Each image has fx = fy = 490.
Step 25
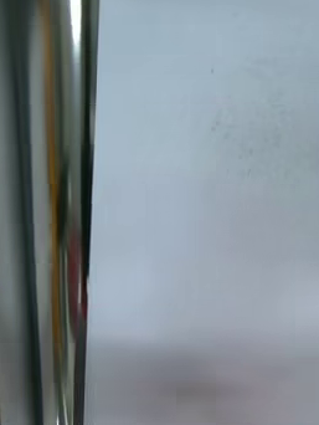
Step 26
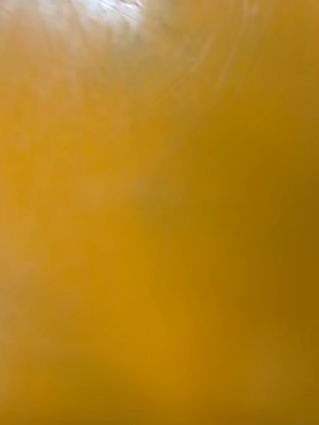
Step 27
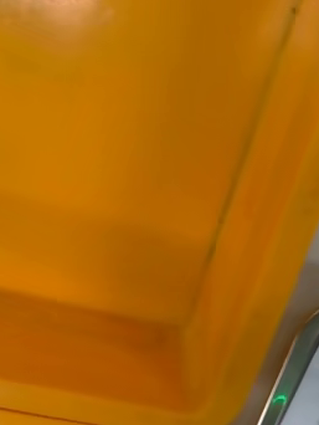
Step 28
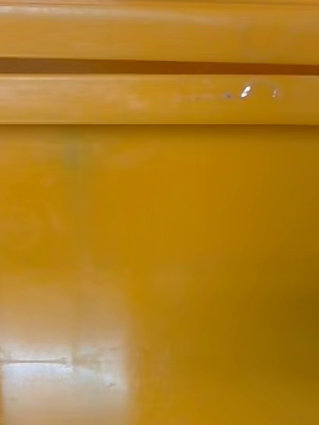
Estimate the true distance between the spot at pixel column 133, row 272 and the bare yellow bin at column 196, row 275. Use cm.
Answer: Close to 3.2 centimetres.
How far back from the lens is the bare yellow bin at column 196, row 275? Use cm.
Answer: Somewhere near 24.2 centimetres.
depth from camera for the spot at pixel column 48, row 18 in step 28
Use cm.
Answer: Roughly 14.7 centimetres from the viewpoint.
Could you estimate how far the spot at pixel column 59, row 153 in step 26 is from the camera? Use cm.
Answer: It's about 9.9 centimetres away.
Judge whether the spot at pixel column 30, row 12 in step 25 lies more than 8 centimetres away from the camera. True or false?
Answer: true
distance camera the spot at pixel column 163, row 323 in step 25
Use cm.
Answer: Close to 13.9 centimetres.
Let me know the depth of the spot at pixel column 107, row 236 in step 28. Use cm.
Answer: That's 23.7 centimetres.
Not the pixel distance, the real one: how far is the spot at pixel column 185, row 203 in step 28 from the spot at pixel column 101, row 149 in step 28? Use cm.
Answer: Best guess: 4.6 centimetres.
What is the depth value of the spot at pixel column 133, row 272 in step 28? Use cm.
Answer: The depth is 24.3 centimetres.
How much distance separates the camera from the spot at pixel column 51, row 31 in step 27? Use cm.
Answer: The depth is 22.5 centimetres.
